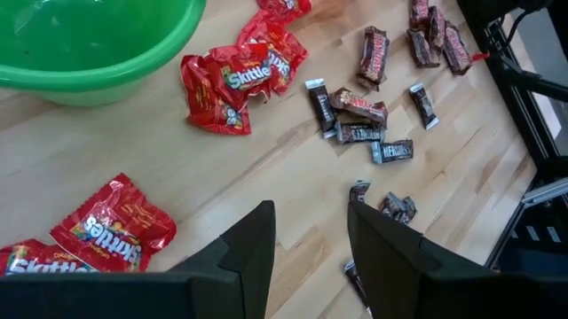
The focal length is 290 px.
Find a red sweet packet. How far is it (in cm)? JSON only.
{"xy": [117, 229], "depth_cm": 24.1}
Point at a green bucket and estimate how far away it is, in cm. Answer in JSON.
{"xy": [83, 47], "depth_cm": 25.6}
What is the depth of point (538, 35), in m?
0.807
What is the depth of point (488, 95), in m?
0.564
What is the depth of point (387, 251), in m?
0.073
